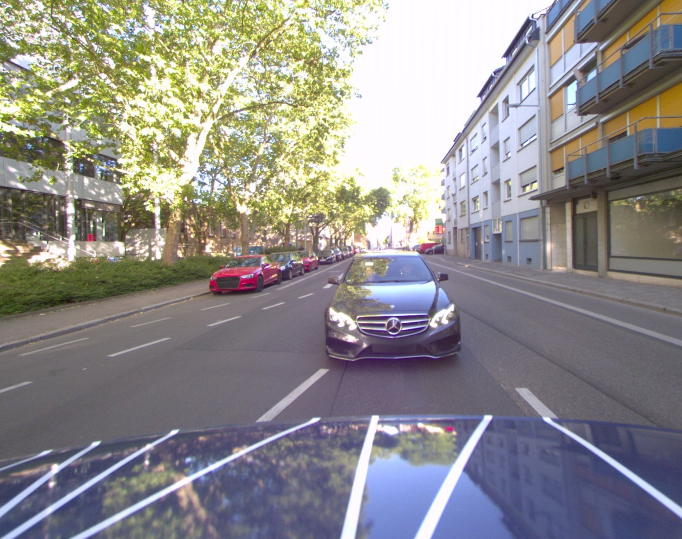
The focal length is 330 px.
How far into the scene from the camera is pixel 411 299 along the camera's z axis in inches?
184

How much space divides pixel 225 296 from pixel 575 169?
46.0ft

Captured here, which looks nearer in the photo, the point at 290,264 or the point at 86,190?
the point at 290,264

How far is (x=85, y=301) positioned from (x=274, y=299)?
534 centimetres

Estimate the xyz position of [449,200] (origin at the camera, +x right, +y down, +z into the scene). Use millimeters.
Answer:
(13843, -8723, 40107)

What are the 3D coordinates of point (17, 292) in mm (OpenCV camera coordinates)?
(-8117, 539, 9502)

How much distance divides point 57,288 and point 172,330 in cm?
486

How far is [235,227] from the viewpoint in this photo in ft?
162

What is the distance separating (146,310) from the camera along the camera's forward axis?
10.5m

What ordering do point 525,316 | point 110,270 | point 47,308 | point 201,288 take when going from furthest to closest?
1. point 201,288
2. point 110,270
3. point 47,308
4. point 525,316

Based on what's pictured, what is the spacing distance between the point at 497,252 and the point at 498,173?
6000mm

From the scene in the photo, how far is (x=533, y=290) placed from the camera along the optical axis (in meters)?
11.6

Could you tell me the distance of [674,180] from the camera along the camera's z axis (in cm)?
868

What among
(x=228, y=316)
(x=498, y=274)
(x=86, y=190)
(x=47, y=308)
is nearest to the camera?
(x=228, y=316)

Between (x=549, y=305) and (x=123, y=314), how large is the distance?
38.2 feet

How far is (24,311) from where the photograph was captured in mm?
9203

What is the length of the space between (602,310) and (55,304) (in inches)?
565

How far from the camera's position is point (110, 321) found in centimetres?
922

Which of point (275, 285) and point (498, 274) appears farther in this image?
point (498, 274)

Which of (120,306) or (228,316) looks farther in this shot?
(120,306)

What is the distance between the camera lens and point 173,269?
15237mm

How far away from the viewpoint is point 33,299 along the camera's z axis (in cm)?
956

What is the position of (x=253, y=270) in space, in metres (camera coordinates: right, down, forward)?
(-3.25, -0.02, 13.28)
